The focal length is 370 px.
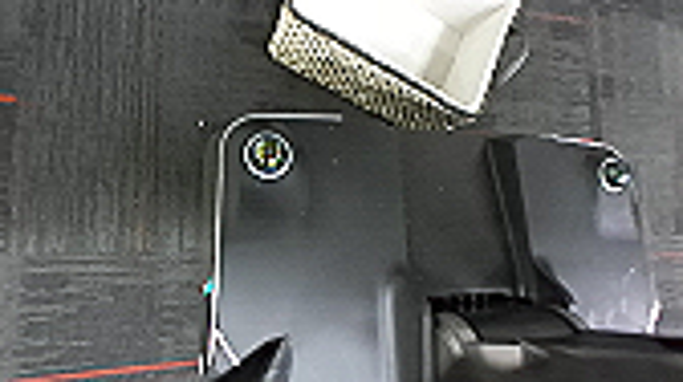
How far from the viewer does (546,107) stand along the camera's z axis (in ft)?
3.06

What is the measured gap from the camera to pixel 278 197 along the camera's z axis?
42.7cm

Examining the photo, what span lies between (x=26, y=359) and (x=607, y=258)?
916 mm

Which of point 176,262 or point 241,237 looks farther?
point 176,262

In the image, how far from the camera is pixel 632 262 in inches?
22.58

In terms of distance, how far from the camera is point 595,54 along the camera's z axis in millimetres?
997

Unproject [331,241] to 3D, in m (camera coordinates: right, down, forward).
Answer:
(-0.006, 0.049, 0.436)

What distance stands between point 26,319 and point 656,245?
145.3 cm

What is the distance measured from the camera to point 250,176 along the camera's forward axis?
16.54 inches

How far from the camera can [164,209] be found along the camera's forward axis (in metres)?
0.64

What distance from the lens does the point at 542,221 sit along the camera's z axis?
53.8 centimetres

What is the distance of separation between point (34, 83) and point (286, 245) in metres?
0.53

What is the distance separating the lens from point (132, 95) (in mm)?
633

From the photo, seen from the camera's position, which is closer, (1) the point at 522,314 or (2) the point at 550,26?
(1) the point at 522,314

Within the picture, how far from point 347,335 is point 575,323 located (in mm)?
266

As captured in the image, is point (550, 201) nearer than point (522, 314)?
No

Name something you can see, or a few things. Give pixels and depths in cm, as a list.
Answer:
- basket [396, 50]: 78.6 cm

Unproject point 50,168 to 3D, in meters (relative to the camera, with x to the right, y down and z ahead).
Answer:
(-0.464, -0.053, 0.587)
